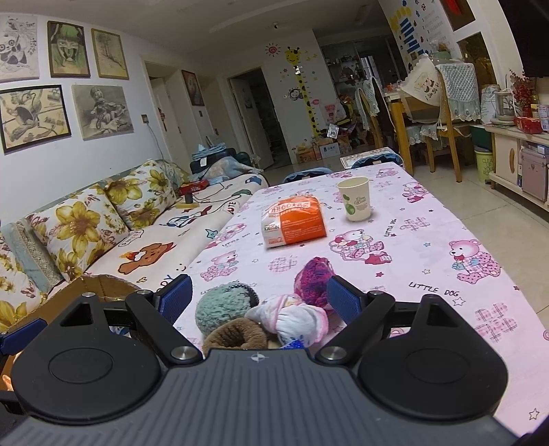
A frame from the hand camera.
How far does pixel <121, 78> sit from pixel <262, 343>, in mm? 2147 mm
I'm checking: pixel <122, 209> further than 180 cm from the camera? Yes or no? no
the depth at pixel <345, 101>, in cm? 327.9 cm
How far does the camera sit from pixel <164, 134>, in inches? 81.1 in
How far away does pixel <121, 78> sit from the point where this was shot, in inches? 61.8 in
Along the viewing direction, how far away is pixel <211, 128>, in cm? 306.4 cm
